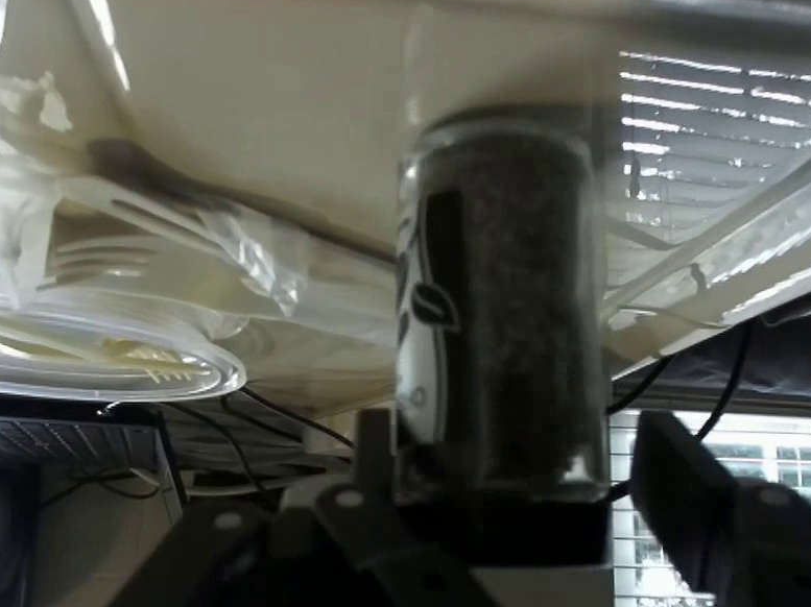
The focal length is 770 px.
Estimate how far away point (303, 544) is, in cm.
11.9
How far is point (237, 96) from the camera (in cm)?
15.4
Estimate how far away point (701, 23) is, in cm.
12.6
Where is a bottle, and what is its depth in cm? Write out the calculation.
Position in the image: (524, 302)
Endpoints: (503, 106), (503, 492)
Size in the image = 492 - 106 = 386 px
Physical size ≈ 7.7 cm
Distance from the camera = focal length · physical size / size in the image = 770 · 7.7 / 386 = 15.4 cm
